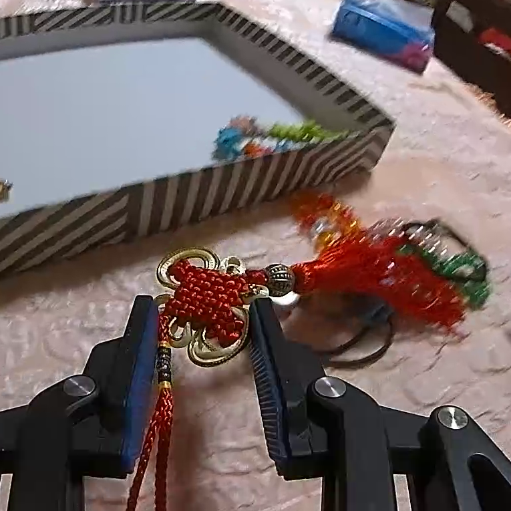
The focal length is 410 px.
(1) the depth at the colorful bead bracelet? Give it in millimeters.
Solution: 247 millimetres
